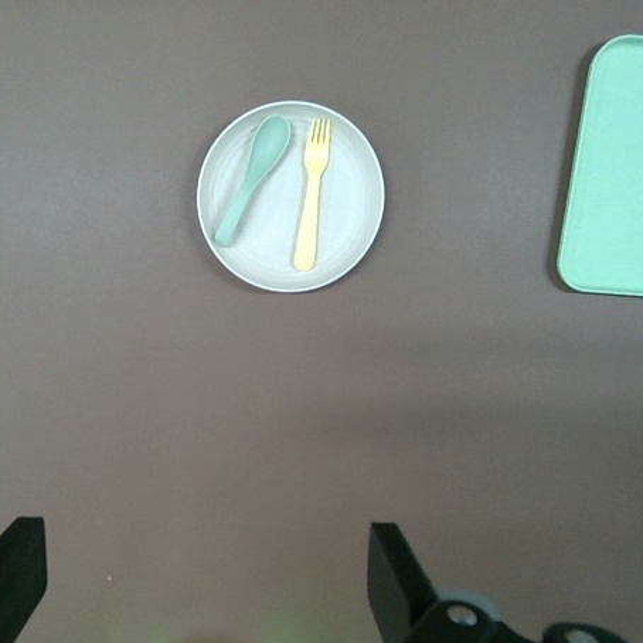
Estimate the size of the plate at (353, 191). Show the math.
True span ≈ 20.1 cm
Edges: (248, 280), (333, 111)
Span in the image = √((333 - 248)² + (280 - 111)²) = 189 px
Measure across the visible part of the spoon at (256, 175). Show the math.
True span ≈ 14.6 cm
Edges: (229, 246), (280, 117)
Span in the image = √((280 - 229)² + (246 - 117)²) = 139 px
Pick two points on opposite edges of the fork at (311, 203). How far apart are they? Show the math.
True span ≈ 16.2 cm
Edges: (304, 271), (320, 119)
Span in the image = √((320 - 304)² + (271 - 119)²) = 153 px
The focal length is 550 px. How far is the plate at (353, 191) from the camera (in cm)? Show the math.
Distance from the camera = focal length × true span / span in the image = 550 × 20.1 / 189 = 58.5 cm
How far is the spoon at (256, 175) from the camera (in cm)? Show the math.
Distance from the camera = focal length × true span / span in the image = 550 × 14.6 / 139 = 57.8 cm
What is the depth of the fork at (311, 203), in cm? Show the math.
Distance from the camera = focal length × true span / span in the image = 550 × 16.2 / 153 = 58.2 cm
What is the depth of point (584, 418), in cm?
64.3
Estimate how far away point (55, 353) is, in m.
0.64
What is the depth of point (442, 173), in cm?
60.3
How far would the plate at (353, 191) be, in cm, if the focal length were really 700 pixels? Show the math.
Distance from the camera = focal length × true span / span in the image = 700 × 20.1 / 189 = 74.4 cm
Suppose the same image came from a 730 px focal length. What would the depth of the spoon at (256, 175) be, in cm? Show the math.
Distance from the camera = focal length × true span / span in the image = 730 × 14.6 / 139 = 76.7 cm
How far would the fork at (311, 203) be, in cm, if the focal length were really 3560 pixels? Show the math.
Distance from the camera = focal length × true span / span in the image = 3560 × 16.2 / 153 = 376.9 cm
